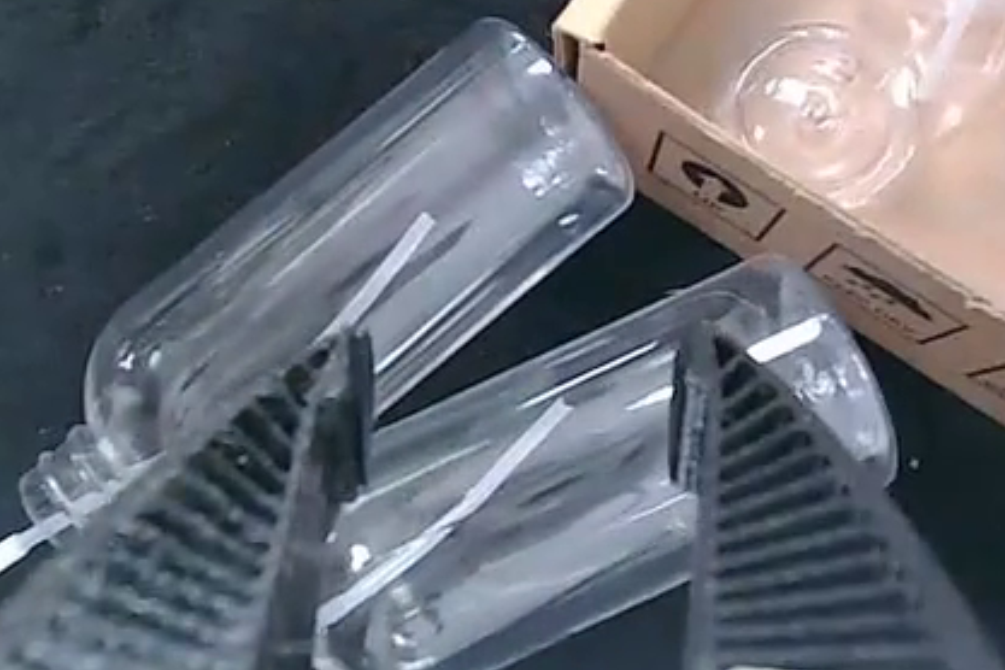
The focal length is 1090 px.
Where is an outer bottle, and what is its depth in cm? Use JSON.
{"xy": [350, 244], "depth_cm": 20.7}
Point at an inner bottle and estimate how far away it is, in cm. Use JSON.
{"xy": [555, 488], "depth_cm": 19.0}
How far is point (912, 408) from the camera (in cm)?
21.1
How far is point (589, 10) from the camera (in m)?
0.18
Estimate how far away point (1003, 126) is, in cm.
22.0
